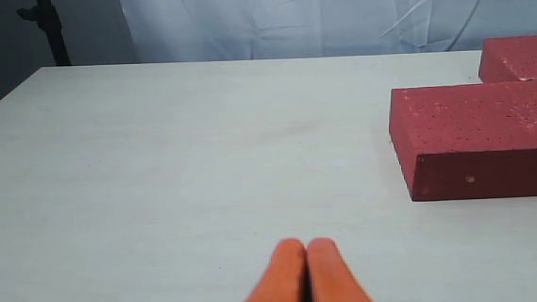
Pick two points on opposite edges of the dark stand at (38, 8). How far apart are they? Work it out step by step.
Physical span ≈ 5.2 cm
Edge pixels: (19, 15), (51, 4)
Span in the image = √((51 - 19)² + (15 - 4)²) = 34 px
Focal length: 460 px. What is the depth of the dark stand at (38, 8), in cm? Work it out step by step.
Distance from the camera = focal length · physical span / span in the image = 460 · 5.2 / 34 = 70.4 cm
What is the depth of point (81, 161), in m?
0.481
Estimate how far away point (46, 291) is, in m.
0.340
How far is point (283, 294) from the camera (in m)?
0.087
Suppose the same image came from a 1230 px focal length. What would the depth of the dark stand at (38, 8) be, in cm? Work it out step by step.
Distance from the camera = focal length · physical span / span in the image = 1230 · 5.2 / 34 = 188.1 cm
